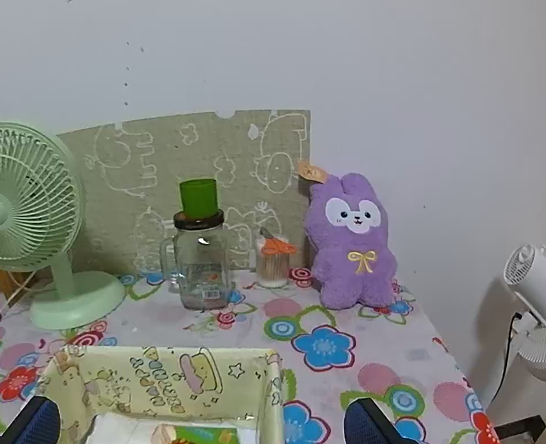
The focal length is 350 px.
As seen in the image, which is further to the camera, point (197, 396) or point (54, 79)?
point (54, 79)

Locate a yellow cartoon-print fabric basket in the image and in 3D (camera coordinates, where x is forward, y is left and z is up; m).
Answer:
(171, 372), at (0.266, 0.084, -0.125)

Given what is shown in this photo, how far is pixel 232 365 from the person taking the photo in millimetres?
267

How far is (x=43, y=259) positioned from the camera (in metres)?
0.41

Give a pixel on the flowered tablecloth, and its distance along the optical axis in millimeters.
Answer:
(324, 347), 422 millimeters

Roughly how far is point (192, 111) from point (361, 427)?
54.9cm

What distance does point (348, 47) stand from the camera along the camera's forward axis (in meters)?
0.55

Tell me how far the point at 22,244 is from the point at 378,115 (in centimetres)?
58.8

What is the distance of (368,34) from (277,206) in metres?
0.36

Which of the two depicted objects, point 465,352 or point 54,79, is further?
point 465,352

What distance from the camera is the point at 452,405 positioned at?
32.2 cm

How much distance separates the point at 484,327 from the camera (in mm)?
750

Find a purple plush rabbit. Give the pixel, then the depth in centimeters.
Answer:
(353, 247), 51.2 centimeters

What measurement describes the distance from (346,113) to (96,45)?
43.6 centimetres

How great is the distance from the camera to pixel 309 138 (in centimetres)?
59.0

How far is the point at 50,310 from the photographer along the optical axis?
459 millimetres

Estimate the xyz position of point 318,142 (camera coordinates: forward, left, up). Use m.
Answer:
(0.593, -0.081, 0.137)

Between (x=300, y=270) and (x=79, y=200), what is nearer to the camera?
(x=79, y=200)

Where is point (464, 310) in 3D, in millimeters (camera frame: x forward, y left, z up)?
(726, -459, -174)

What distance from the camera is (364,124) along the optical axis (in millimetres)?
590
